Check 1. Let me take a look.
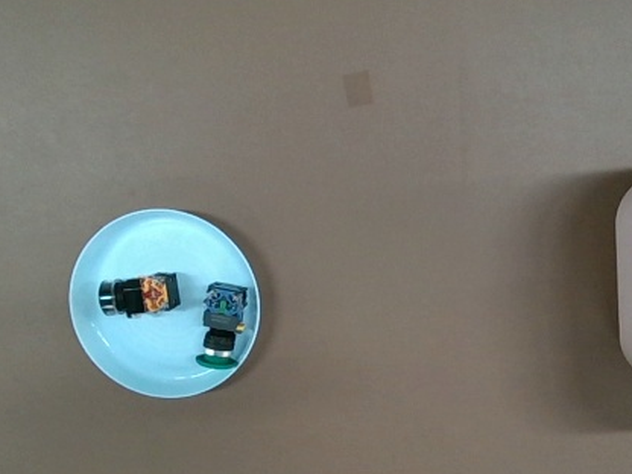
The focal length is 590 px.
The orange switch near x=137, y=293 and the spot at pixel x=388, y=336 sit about twenty-four centimetres from each other.
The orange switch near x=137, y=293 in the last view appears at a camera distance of fifty-six centimetres.
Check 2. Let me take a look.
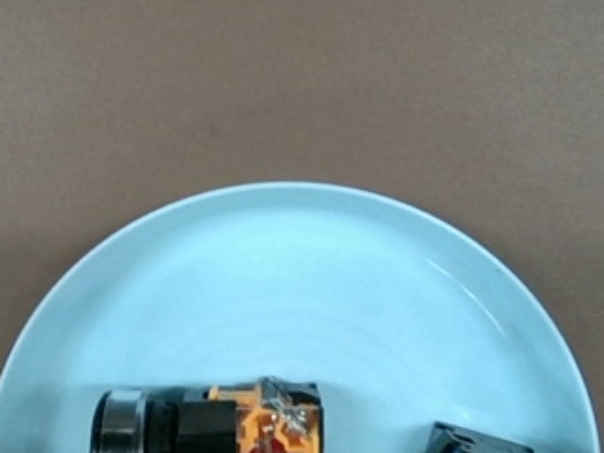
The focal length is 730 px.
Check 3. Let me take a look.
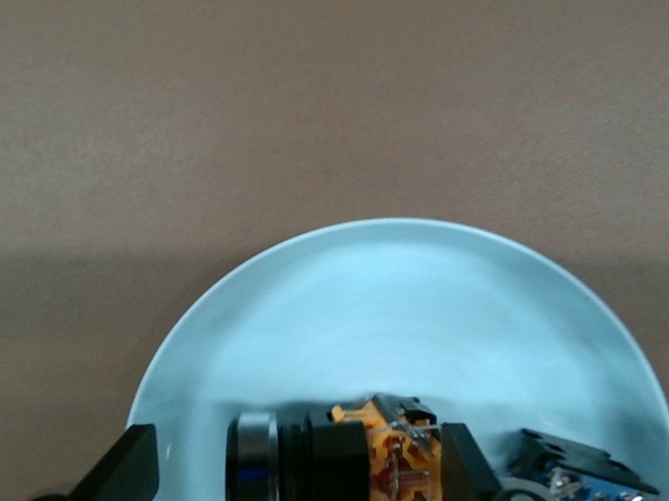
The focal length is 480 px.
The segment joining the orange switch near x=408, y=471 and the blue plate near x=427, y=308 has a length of six centimetres.
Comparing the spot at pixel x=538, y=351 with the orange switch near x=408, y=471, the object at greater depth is the spot at pixel x=538, y=351.
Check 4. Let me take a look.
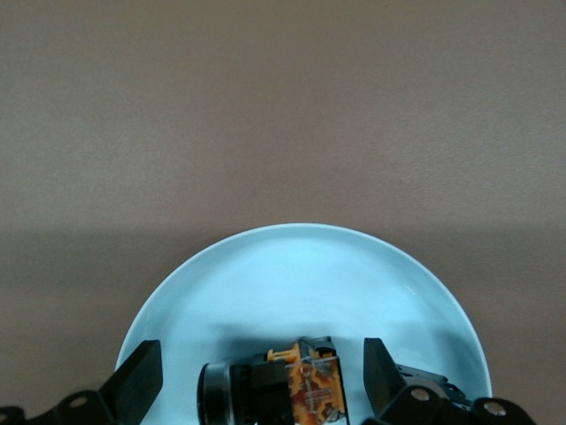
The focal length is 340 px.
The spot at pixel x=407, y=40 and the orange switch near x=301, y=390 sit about eighteen centimetres from each other.
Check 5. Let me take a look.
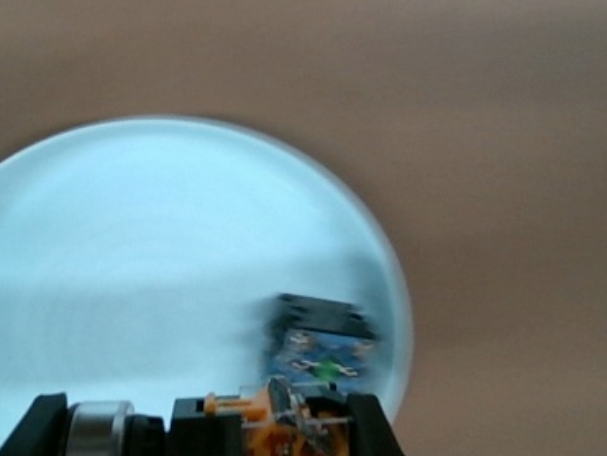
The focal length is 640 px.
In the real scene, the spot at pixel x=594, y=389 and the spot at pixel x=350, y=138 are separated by seventeen centimetres, point to point.
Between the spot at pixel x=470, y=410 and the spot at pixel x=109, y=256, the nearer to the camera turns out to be the spot at pixel x=109, y=256.
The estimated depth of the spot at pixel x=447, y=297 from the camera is twenty-eight centimetres.
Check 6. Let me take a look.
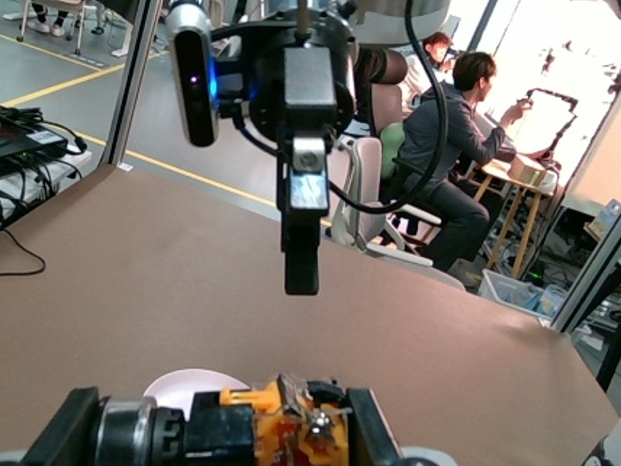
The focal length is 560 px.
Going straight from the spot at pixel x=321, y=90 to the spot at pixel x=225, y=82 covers eight centimetres.
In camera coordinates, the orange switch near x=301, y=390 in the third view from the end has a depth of fifteen centimetres.
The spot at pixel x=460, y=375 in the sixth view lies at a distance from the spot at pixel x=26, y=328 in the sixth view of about seventy-nine centimetres.
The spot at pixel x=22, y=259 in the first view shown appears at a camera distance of sixty-one centimetres.
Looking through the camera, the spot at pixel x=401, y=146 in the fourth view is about eighteen centimetres away.
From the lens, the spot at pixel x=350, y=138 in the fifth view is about twenty-four centimetres away.
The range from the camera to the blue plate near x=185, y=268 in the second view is twenty-three centimetres.
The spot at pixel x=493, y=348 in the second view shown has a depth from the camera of twenty-three centimetres.
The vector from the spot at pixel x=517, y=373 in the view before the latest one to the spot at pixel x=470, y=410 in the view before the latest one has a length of three centimetres.
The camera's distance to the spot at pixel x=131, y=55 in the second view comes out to twenty-three centimetres.
